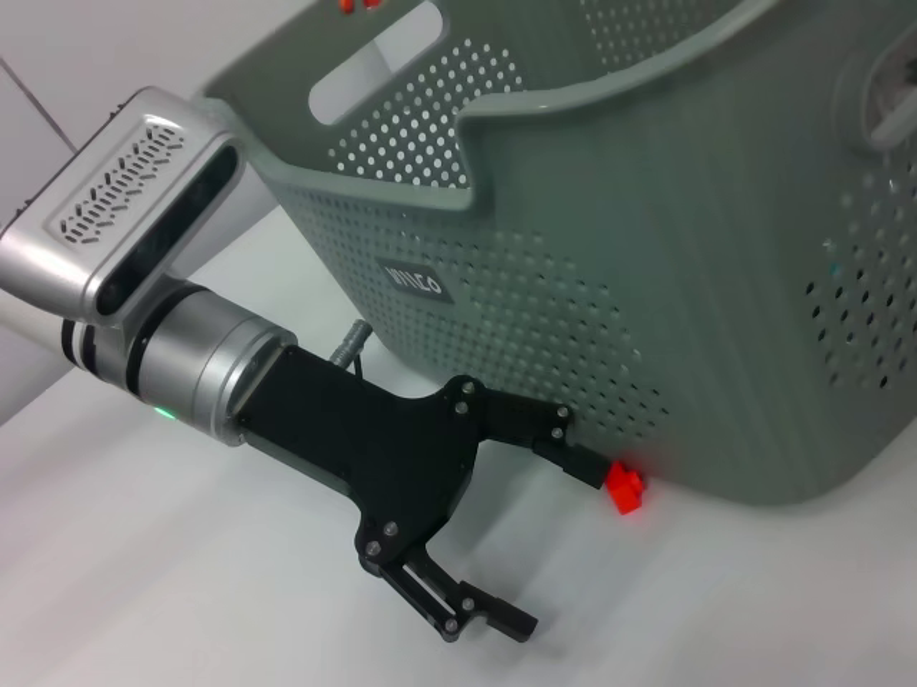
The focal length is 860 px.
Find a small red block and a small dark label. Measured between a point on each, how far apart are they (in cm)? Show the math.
Small red block: pixel (625, 485), depth ≈ 37.1 cm
Small dark label: pixel (416, 279), depth ≈ 39.4 cm
Offset across the image ≈ 12.8 cm
Depth offset = 39.4 - 37.1 = 2.3 cm
Distance = √(offset across the image² + depth offset²) = √(12.8² + 2.3²) = 13.0 cm
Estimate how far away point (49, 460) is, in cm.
69.4
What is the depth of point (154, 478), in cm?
59.2
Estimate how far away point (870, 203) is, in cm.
27.0
